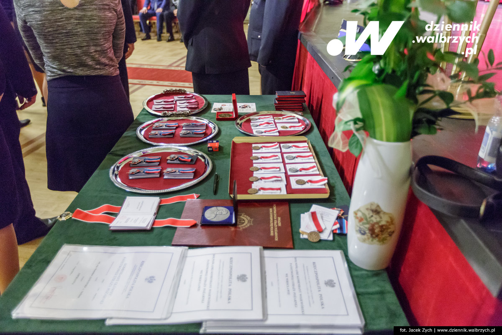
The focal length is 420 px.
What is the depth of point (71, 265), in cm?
88.2
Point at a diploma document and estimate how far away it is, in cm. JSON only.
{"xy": [105, 284], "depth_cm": 84.0}
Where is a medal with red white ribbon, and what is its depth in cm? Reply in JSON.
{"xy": [112, 208], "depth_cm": 104.8}
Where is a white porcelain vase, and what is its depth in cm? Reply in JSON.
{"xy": [378, 202], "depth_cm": 80.0}
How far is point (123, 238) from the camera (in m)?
0.96
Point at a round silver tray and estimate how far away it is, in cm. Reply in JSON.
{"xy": [157, 150], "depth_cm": 130.1}
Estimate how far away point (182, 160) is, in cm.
124.3
